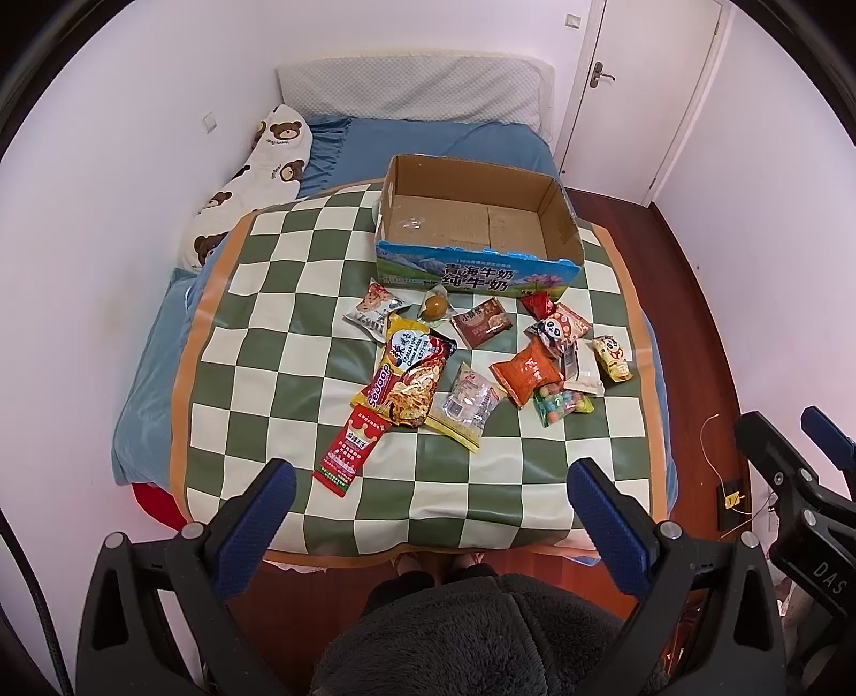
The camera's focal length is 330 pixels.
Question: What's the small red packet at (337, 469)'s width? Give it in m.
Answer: 0.054

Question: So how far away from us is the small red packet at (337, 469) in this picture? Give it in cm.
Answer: 44.2

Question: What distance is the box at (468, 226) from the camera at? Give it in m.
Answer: 0.637

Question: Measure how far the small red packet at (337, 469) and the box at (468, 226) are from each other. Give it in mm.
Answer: 521

